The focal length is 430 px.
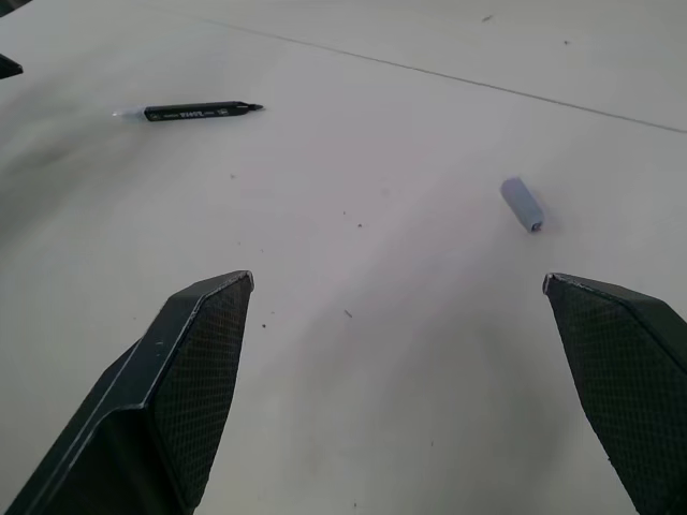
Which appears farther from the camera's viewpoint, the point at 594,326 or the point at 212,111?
the point at 212,111

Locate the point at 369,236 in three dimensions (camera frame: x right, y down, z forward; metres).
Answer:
(0.017, -0.010, 0.221)

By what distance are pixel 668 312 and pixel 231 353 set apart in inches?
3.17

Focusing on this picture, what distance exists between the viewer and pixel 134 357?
0.06 metres

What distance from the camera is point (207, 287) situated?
0.271 ft

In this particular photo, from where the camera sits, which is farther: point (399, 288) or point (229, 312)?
point (399, 288)

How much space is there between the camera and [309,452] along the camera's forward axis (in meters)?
0.16

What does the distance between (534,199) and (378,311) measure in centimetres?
9.9

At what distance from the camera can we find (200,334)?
72 mm

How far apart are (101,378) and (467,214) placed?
7.47 inches

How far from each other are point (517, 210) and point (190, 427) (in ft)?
0.61

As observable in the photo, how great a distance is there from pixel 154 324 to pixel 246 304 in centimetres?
3.1

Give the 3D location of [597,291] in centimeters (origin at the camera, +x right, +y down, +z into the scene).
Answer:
(5.1, 0.7, 8.2)

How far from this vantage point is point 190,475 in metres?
0.07

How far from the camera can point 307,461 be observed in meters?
0.16

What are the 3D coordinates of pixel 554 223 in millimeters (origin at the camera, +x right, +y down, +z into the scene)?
(104, -16, 203)

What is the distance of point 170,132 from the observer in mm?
327

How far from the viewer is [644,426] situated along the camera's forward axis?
68 millimetres

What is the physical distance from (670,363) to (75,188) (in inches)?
13.94

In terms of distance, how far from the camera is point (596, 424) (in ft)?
0.27

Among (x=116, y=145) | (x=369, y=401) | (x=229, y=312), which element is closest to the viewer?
(x=229, y=312)

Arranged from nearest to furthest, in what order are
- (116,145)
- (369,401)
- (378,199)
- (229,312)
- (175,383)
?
(175,383), (229,312), (369,401), (378,199), (116,145)
